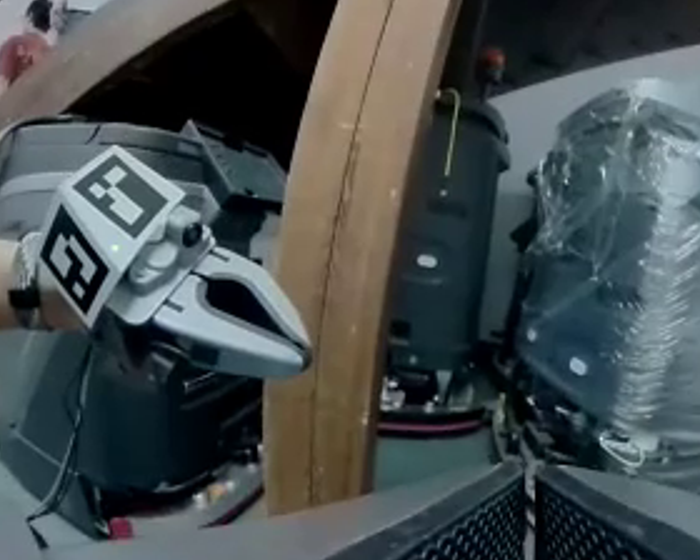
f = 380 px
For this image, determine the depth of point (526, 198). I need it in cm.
170 cm
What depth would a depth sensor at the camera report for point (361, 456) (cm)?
54 cm
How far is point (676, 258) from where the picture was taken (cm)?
51 cm
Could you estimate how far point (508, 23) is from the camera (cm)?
115 cm
